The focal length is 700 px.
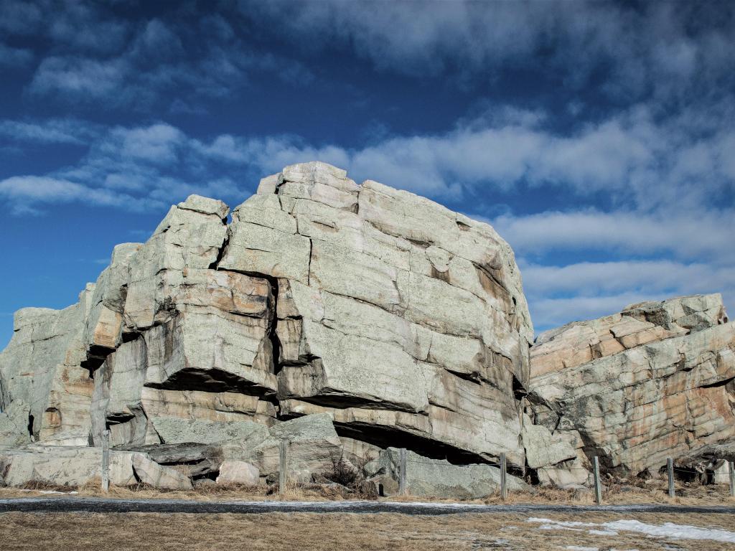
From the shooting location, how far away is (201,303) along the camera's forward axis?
95.7 feet

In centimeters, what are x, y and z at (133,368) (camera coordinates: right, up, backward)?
(-1030, -409, -3072)

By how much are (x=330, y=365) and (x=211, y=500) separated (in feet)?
33.4

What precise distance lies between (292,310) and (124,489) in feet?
37.4

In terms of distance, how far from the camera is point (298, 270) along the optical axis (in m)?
30.9

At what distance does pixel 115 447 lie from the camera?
2792 cm

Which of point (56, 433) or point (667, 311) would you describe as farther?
point (667, 311)

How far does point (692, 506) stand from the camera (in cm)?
2700

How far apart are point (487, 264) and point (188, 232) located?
15726 millimetres

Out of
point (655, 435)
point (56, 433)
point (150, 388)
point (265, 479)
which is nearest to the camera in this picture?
point (265, 479)

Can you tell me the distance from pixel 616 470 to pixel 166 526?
3242 centimetres

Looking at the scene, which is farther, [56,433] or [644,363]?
[644,363]

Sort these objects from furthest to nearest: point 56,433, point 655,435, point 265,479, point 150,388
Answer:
point 655,435
point 56,433
point 150,388
point 265,479

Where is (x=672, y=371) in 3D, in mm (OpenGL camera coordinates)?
(18735, -5922, -42875)

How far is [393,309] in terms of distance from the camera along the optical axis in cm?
3253

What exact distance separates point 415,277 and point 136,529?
72.4 feet

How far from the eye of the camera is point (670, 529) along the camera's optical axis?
17969mm

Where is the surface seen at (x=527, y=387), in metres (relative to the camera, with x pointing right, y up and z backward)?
(9.03, -6.31, -39.50)

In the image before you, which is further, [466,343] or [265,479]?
[466,343]

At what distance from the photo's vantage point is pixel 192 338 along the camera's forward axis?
28219 mm

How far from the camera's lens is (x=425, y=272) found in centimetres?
3456

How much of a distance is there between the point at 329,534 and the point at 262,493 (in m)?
7.95

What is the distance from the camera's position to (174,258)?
3095cm
